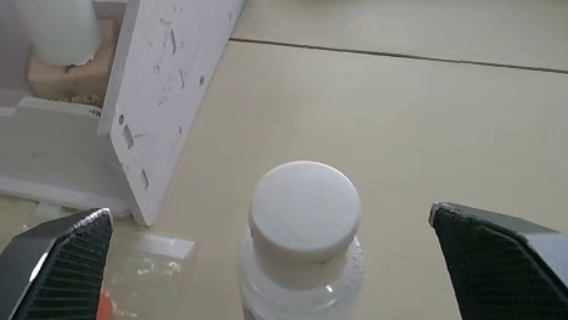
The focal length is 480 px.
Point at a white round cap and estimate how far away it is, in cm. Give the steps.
Pixel: (305, 209)
Endpoints: (254, 194), (357, 229)
Size in pixels = √((357 − 254)² + (229 − 194)²) = 109 px
True size ≈ 2.3 cm
Distance = focal length × true size ÷ size in pixels = 480 × 2.3 ÷ 109 = 10.1 cm
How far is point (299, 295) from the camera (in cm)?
11.4
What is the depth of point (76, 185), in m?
0.203
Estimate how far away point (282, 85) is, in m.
0.253
